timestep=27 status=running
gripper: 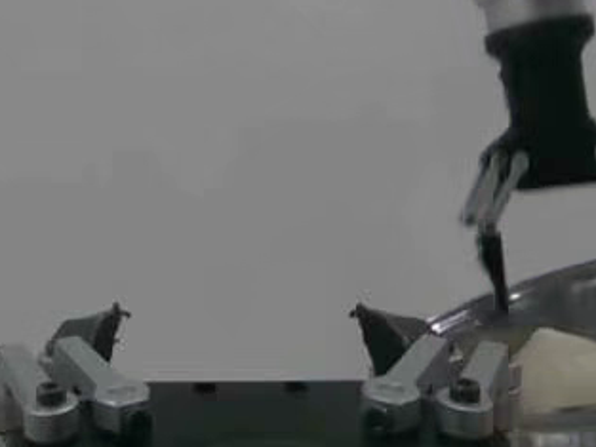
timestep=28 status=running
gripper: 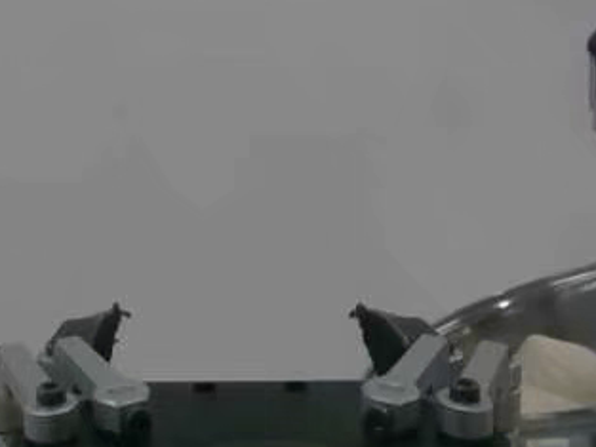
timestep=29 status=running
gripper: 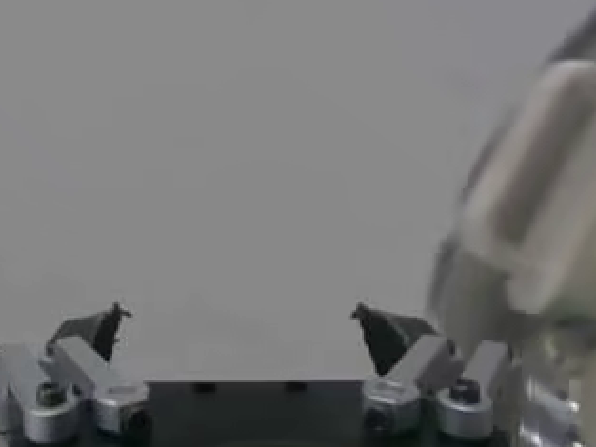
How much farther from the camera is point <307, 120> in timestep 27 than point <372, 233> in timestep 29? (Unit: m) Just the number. 0.091
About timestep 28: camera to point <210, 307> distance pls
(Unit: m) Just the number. 0.661
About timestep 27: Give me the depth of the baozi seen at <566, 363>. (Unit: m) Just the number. 0.444
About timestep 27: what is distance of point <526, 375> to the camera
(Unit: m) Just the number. 0.449
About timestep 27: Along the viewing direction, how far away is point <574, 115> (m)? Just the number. 0.410
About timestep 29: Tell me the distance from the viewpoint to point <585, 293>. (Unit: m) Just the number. 0.354
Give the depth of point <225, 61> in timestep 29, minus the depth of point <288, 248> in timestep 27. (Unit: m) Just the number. -0.134
